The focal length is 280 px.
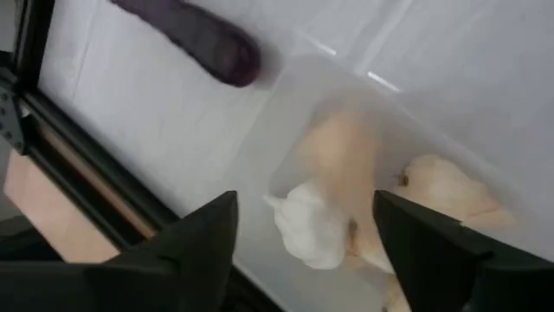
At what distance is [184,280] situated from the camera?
62 millimetres

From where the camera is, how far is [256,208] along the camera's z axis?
24.1cm

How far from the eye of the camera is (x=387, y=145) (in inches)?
7.56

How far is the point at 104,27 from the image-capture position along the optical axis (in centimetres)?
27.8

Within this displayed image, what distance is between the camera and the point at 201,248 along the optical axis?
0.071 meters

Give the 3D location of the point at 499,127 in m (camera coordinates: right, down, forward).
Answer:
(0.132, -0.018, 0.166)

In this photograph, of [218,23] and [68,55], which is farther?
[68,55]

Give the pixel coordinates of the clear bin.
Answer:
(286, 113)

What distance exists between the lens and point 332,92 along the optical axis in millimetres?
201

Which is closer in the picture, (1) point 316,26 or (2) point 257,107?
(1) point 316,26

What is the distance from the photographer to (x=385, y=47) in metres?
0.183

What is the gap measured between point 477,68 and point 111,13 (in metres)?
0.315

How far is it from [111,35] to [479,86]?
0.318 meters

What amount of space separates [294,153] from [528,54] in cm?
15.3

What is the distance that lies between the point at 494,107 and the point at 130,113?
30.3cm

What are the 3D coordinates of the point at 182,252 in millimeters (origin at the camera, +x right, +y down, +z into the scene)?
(-21, 21, 62)

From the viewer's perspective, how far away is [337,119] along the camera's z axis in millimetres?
200

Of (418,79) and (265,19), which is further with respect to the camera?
(265,19)
